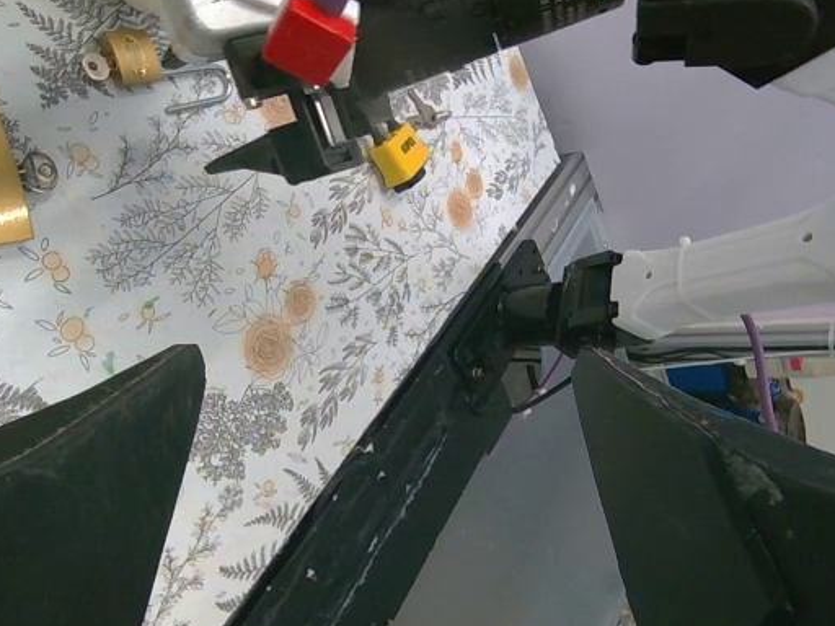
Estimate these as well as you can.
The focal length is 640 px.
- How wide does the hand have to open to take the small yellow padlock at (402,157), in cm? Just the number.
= 4.4
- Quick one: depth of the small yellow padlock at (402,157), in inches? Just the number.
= 19.9
